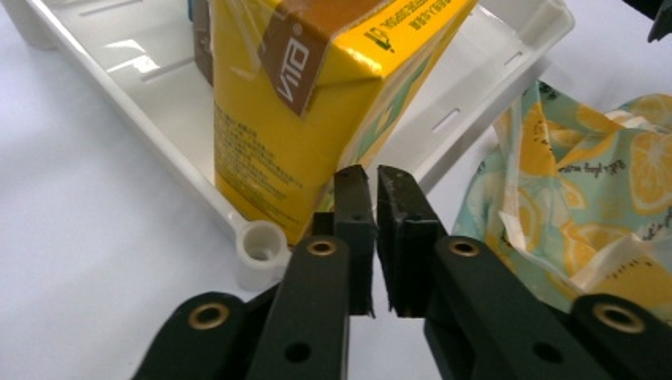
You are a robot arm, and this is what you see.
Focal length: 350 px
Between the white tray at (262, 244) and the yellow drink carton at (317, 102), the nearer to the camera turns out to be the yellow drink carton.
The distance of the yellow drink carton at (317, 102) from the spot at pixel (515, 43) is about 293 millimeters.
The photo places the spot at pixel (515, 43) at a depth of 293 millimeters.
